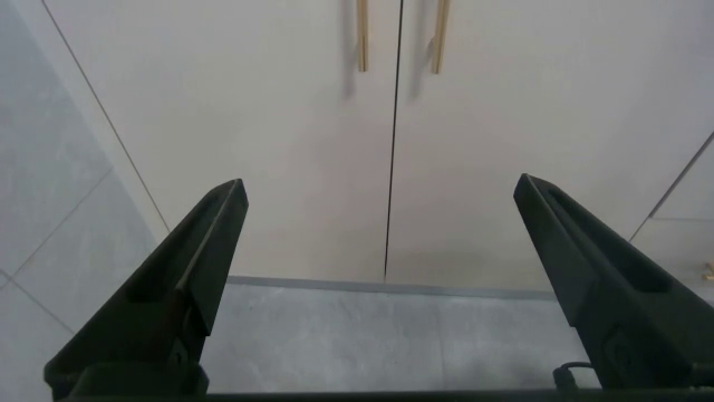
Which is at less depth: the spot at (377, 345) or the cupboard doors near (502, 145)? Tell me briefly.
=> The cupboard doors near (502, 145) is closest.
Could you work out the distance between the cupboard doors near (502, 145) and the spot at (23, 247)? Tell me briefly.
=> Roughly 59.6 cm.
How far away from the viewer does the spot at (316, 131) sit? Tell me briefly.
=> I'd estimate 47.8 cm.
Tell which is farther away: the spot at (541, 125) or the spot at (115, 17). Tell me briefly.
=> The spot at (541, 125) is further away.
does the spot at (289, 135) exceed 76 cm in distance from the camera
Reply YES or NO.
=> NO
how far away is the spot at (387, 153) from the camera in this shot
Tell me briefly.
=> Its depth is about 49.8 cm.
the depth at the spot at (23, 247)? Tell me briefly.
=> It's about 41.3 cm away.
